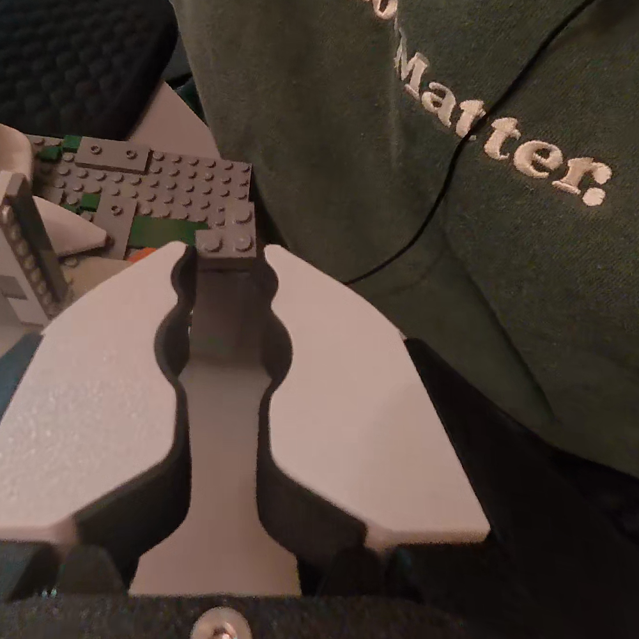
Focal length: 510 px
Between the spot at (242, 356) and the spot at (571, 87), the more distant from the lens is the spot at (242, 356).
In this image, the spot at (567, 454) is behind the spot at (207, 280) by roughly 12.7 centimetres.
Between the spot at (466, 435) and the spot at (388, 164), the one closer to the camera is the spot at (466, 435).
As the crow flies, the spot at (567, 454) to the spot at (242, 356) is 16.1 centimetres.
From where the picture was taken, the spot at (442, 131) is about 19.0 centimetres away.
